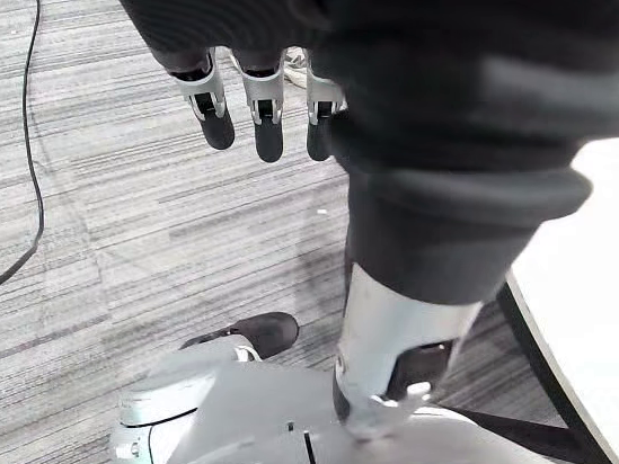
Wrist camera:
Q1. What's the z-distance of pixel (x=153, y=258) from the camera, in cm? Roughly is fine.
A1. ~55 centimeters

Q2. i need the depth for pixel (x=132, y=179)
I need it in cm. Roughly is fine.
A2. ~59 centimeters

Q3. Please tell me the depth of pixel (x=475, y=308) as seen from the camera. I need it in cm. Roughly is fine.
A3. ~7 centimeters

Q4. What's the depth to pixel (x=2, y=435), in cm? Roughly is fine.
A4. ~44 centimeters

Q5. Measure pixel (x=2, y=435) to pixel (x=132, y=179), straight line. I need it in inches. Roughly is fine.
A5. ~16 inches

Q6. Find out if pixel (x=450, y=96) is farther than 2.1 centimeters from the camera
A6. yes

